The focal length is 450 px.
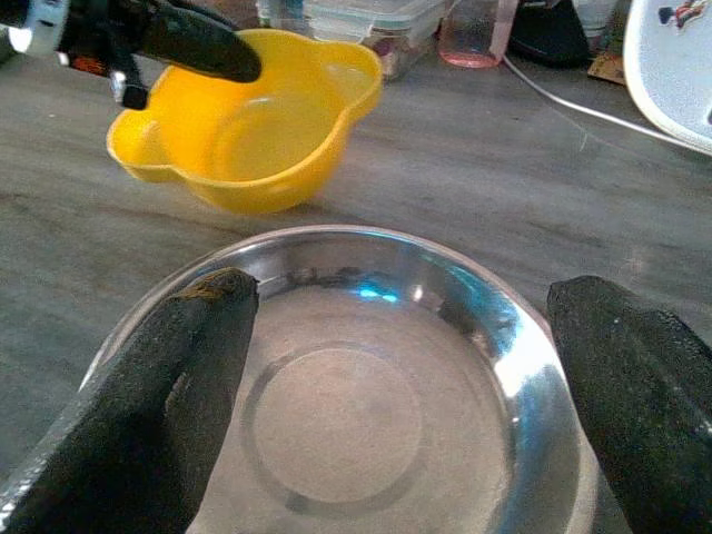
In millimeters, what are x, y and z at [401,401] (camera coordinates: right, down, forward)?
(18, 55, 173)

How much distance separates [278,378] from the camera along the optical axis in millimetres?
180

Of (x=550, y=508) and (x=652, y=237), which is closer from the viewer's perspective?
(x=550, y=508)

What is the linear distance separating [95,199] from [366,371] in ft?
0.69

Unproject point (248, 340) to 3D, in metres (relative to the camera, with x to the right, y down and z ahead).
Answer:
(-0.023, 0.018, 0.099)

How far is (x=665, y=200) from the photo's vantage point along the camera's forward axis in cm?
29.9

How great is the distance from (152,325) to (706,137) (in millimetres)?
382

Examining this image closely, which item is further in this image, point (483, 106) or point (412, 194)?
point (483, 106)

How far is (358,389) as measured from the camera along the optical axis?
0.582 feet

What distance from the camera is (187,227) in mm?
261

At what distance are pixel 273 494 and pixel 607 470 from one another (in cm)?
11.0

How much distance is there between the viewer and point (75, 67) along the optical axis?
191mm

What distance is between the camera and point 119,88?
7.39 inches

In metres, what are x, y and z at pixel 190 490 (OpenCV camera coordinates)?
(-0.025, 0.035, 0.068)

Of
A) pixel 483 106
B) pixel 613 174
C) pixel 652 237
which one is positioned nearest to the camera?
pixel 652 237

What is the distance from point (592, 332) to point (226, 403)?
0.224 feet

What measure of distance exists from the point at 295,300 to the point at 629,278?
17.8 centimetres

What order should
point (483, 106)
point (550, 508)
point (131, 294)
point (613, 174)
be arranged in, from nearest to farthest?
point (550, 508) < point (131, 294) < point (613, 174) < point (483, 106)

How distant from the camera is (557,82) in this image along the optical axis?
446 millimetres

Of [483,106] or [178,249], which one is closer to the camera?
[178,249]

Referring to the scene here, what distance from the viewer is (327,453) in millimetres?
159

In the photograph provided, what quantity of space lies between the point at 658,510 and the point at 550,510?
10.0cm

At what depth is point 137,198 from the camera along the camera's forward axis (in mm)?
281
